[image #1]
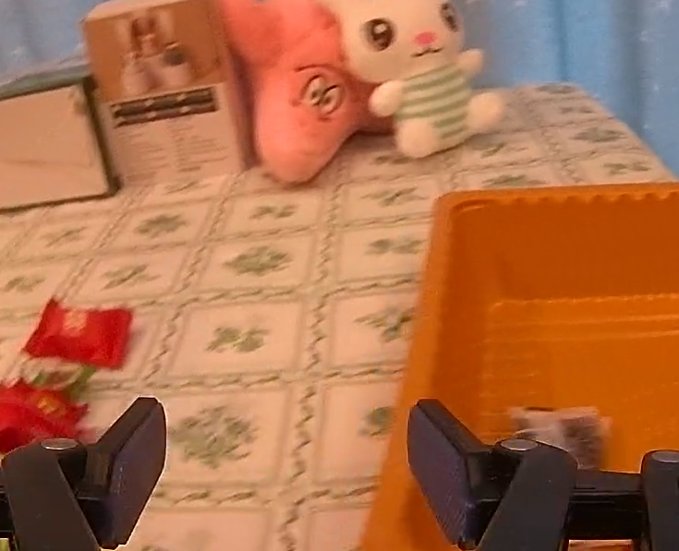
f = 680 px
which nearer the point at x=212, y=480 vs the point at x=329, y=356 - The point at x=212, y=480.
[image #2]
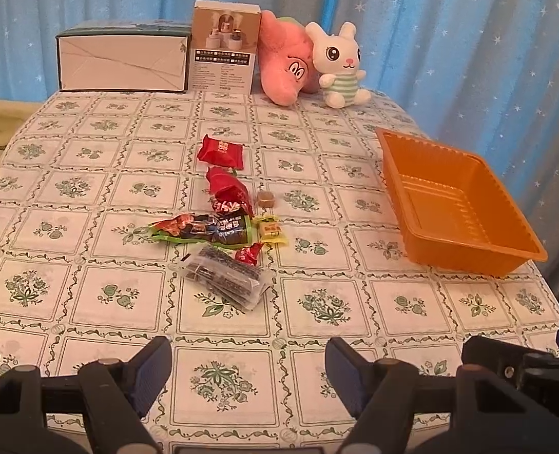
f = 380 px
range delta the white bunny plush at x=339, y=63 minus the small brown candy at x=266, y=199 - 24.8 centimetres.
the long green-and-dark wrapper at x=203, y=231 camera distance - 40.7 centimetres.
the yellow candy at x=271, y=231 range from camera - 43.4 centimetres.
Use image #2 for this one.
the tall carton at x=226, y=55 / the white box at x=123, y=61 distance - 20.5 centimetres.
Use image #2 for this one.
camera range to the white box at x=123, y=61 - 66.4 centimetres.
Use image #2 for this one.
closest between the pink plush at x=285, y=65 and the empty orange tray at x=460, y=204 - The empty orange tray.
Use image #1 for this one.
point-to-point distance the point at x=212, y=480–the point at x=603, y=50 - 72.7 centimetres.
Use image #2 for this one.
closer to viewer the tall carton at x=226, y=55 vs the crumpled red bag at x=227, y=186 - The crumpled red bag.
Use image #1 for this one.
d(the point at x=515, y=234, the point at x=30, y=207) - 50.9 centimetres.
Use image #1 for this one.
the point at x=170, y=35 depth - 61.1 centimetres.
